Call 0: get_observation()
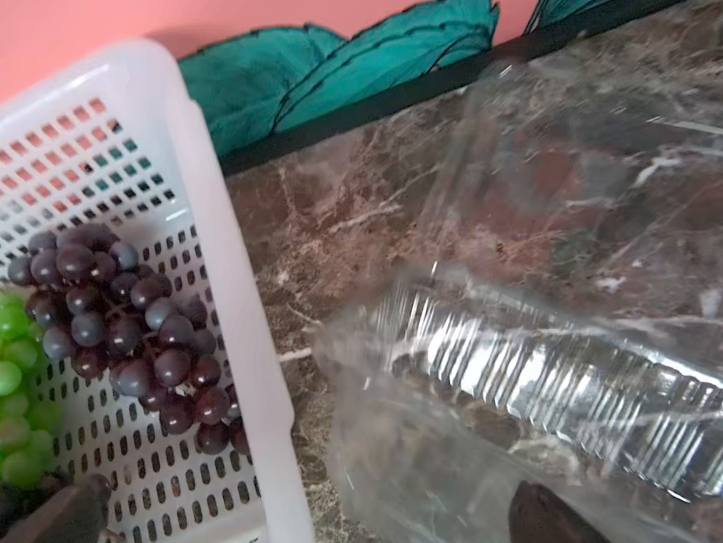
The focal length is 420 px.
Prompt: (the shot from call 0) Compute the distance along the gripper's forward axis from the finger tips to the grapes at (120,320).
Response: 13.2 cm

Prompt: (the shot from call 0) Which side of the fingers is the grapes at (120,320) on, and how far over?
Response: left by 10.1 cm

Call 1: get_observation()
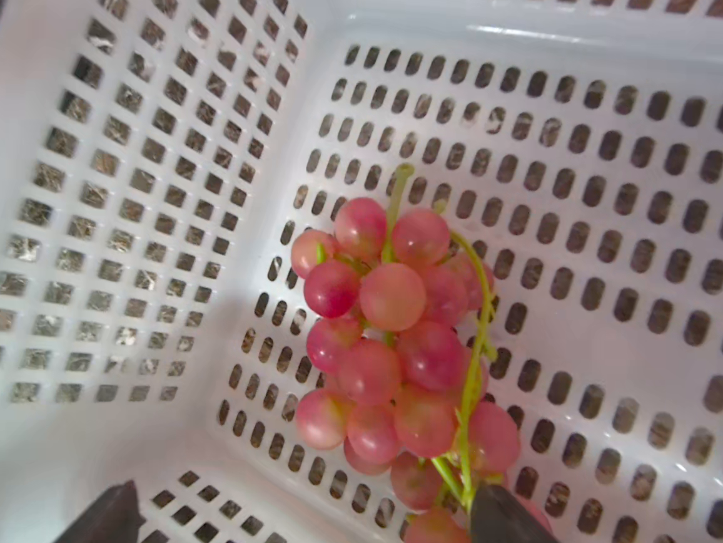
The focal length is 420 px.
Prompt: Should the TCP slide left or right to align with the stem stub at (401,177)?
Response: right

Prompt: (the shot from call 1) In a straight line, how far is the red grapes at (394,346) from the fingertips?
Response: 5.1 cm

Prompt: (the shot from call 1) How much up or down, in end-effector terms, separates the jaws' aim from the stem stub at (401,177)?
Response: up by 4.3 cm

